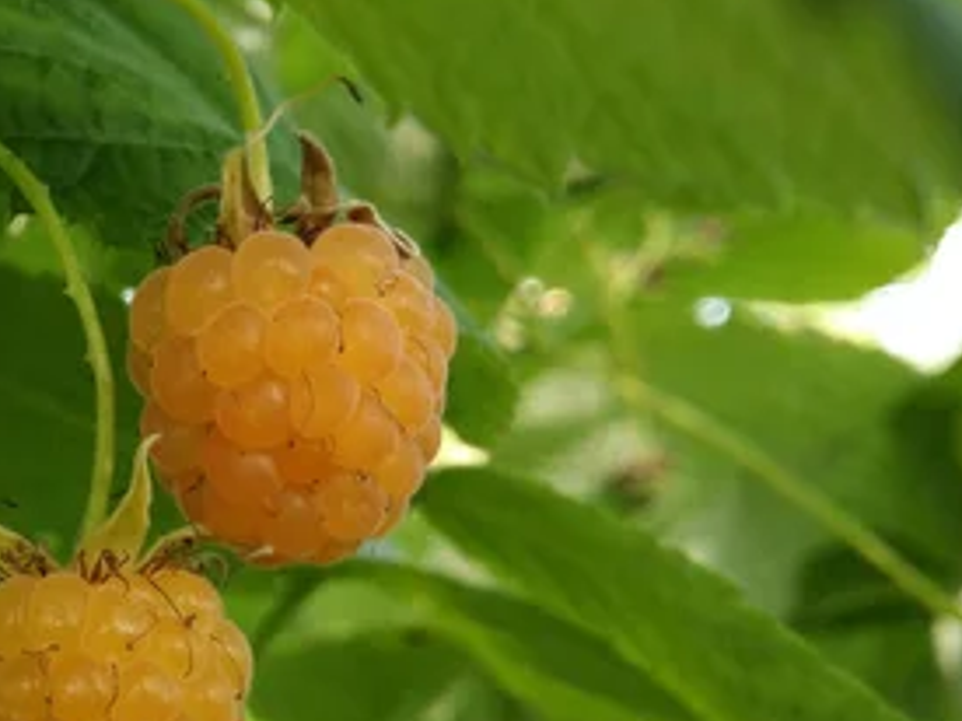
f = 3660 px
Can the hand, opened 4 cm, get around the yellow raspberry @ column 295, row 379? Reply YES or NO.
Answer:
YES
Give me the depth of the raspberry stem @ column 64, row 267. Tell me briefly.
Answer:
22.2 cm from the camera.
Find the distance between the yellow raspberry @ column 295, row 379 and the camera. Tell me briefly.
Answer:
That's 21.0 cm.
